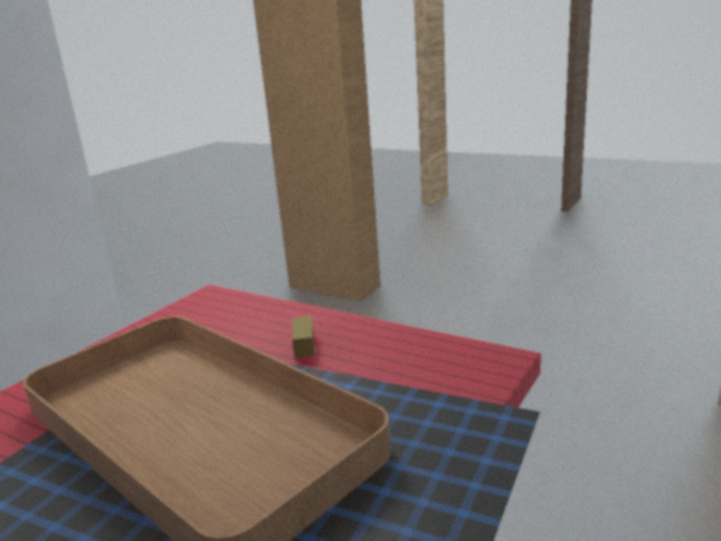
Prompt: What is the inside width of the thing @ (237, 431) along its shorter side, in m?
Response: About 0.19 m.

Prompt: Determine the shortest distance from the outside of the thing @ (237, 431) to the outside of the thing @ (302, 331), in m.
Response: About 0.05 m.

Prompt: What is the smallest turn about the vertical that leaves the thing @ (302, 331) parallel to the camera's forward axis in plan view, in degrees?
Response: About 3 degrees.

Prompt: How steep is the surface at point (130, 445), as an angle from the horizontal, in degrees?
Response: About 0 degrees.

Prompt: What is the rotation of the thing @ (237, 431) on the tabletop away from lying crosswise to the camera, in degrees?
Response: About 43 degrees.

